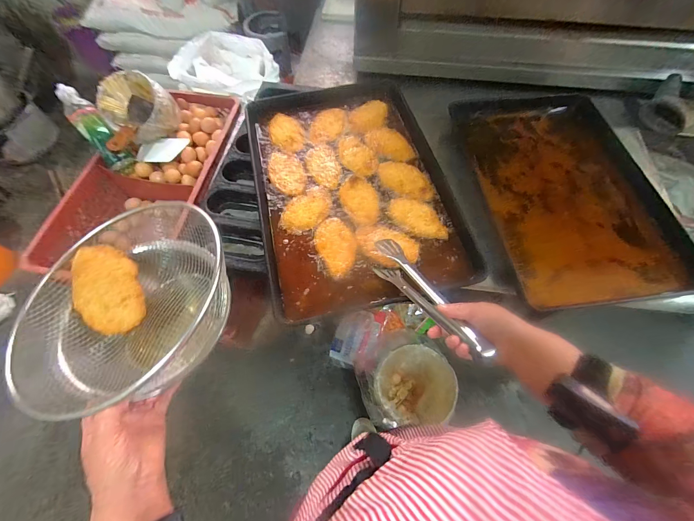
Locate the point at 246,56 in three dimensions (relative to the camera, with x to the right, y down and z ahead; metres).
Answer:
(-0.378, -0.767, 1.129)

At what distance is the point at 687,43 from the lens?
2.498 ft

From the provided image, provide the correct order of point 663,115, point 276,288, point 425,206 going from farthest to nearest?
1. point 663,115
2. point 425,206
3. point 276,288

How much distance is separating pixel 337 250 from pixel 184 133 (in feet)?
2.12

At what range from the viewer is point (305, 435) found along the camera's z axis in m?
1.15

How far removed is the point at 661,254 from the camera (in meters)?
0.66

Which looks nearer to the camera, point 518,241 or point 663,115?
point 518,241

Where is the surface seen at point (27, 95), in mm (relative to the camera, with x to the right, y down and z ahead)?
(-1617, -835, 1517)

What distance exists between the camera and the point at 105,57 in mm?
1783

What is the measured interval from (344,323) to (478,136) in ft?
2.82

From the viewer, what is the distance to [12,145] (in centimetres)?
146.2

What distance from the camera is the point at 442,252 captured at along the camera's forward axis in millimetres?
604

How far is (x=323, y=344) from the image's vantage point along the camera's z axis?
51.55 inches

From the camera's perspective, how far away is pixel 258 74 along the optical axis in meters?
1.07

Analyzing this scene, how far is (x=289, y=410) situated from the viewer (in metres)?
1.19

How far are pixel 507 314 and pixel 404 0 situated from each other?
2.923ft

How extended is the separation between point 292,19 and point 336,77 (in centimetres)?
55.6

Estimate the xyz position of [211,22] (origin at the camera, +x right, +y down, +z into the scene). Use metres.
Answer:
(-0.647, -1.138, 1.435)

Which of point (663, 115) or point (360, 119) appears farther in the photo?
point (663, 115)

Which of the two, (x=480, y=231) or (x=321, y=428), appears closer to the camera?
(x=480, y=231)

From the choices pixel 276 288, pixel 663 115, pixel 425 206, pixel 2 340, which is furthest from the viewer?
pixel 2 340

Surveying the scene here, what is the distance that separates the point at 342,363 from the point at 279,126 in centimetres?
95.6

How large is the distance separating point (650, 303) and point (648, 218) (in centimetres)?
19.2
